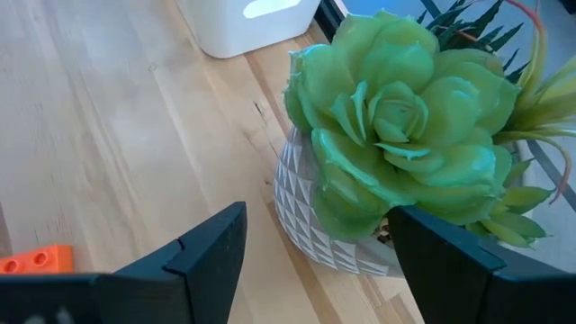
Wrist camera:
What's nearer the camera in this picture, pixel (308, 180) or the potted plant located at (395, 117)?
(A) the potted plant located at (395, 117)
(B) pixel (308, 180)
(A) the potted plant located at (395, 117)
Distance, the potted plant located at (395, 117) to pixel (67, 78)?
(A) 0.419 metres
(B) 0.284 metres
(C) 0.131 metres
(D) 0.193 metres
(B) 0.284 metres
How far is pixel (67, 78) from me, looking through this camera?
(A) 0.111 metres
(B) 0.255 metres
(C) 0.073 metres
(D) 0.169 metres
(B) 0.255 metres
